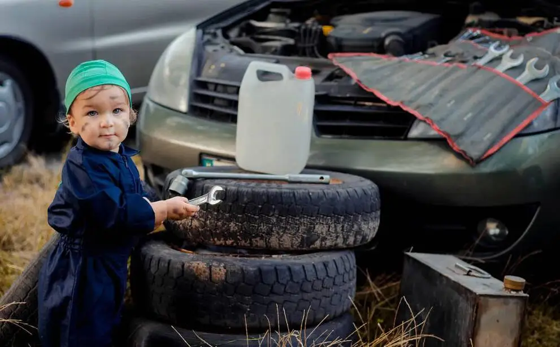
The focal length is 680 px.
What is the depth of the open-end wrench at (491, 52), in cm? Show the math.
Edge pixels: (476, 64), (506, 44)
Real size across the line of sight ≈ 14.5 cm
Size in the image = √((506 - 476)² + (64 - 44)²) = 36 px
Depth = focal length × real size / size in the image = 680 × 14.5 / 36 = 273.9 cm
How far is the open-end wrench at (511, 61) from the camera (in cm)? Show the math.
Edge pixels: (497, 70), (521, 53)
Real size across the line of sight ≈ 11.4 cm
Size in the image = √((521 - 497)² + (70 - 53)²) = 29 px
Depth = focal length × real size / size in the image = 680 × 11.4 / 29 = 267.3 cm
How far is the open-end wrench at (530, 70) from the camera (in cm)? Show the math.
Edge pixels: (537, 57), (521, 83)
Real size across the line of sight ≈ 11.4 cm
Size in the image = √((537 - 521)² + (83 - 57)²) = 31 px
Depth = focal length × real size / size in the image = 680 × 11.4 / 31 = 250.1 cm
